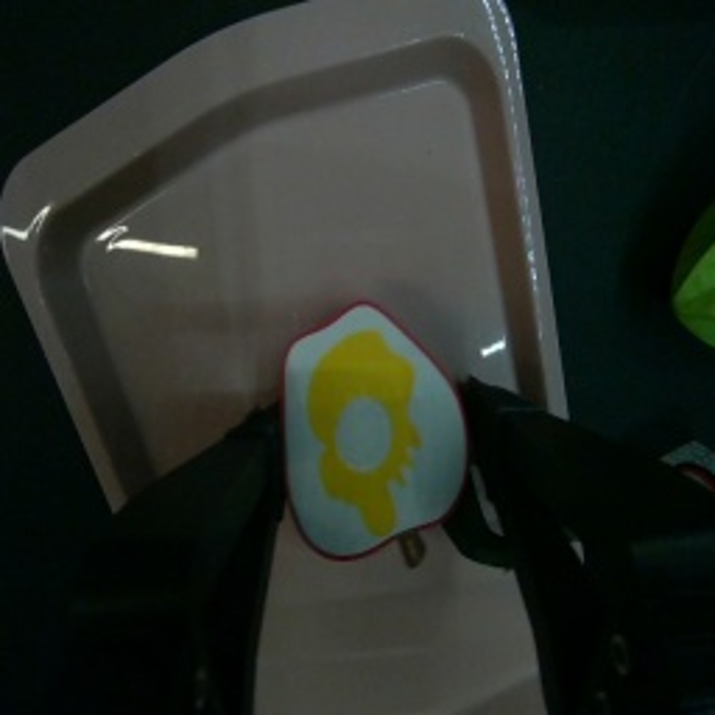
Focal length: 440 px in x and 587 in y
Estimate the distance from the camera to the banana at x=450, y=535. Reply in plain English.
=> The camera can't see the banana from here.
